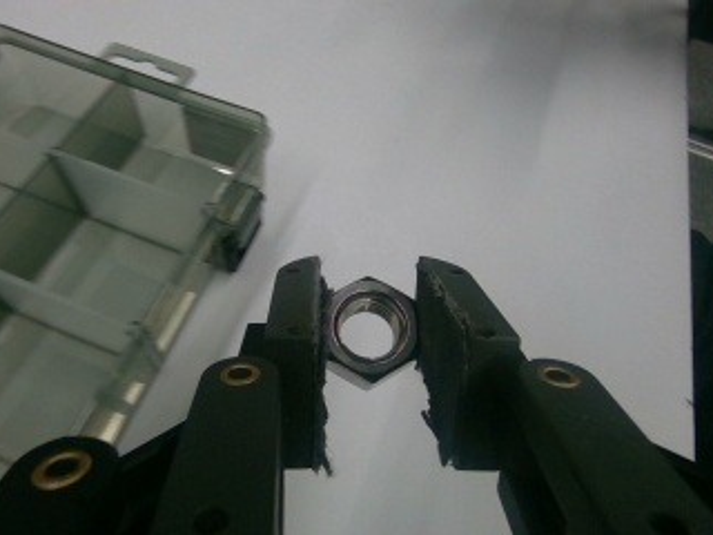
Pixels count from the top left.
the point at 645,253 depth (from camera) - 244 millimeters
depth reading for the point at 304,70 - 270 millimeters
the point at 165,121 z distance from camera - 209 millimeters
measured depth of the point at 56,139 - 221 millimeters
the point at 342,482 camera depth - 170 millimeters
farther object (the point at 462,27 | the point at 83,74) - the point at 462,27
